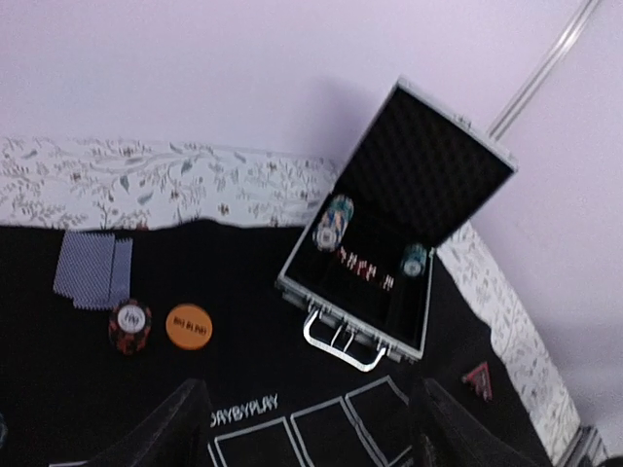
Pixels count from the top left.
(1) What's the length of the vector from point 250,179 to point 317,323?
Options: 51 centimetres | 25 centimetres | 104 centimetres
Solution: 25 centimetres
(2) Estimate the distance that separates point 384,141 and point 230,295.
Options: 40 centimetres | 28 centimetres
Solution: 28 centimetres
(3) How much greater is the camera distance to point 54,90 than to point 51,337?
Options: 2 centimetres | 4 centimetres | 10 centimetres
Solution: 10 centimetres
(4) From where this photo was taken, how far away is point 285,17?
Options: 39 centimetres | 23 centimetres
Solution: 39 centimetres
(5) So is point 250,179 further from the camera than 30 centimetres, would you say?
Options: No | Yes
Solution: Yes
